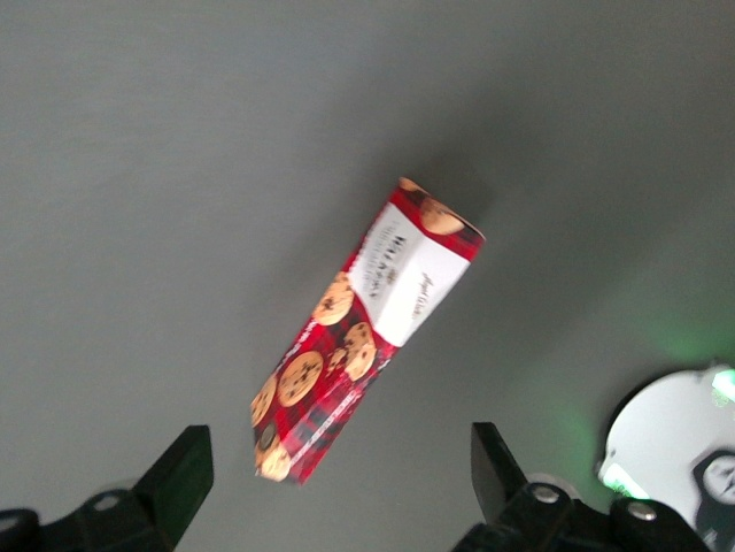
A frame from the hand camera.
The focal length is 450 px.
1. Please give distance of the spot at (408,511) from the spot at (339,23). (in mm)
approx. 490 millimetres
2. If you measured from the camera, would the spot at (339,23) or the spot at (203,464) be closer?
the spot at (203,464)
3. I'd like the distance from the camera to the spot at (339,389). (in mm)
approx. 288 millimetres
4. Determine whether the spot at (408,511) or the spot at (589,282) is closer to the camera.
the spot at (589,282)
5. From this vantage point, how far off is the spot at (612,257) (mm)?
approx. 427 millimetres
